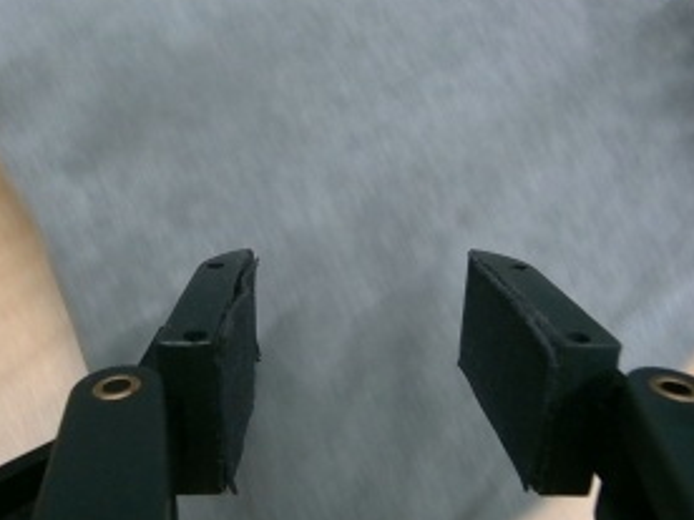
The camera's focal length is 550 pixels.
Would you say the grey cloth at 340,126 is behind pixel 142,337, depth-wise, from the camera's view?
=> yes
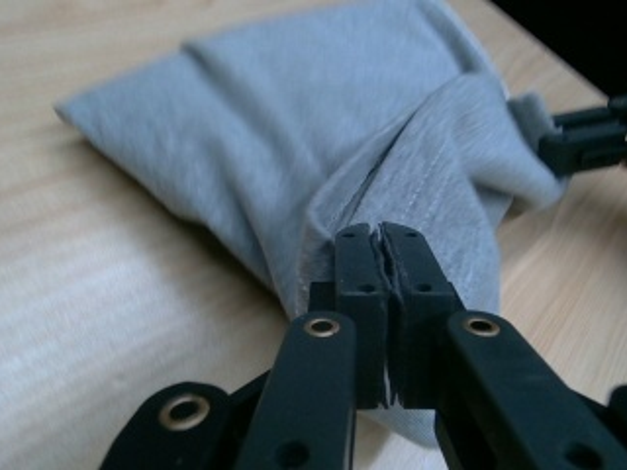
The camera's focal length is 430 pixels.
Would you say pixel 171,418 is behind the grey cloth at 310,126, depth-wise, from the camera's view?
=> no
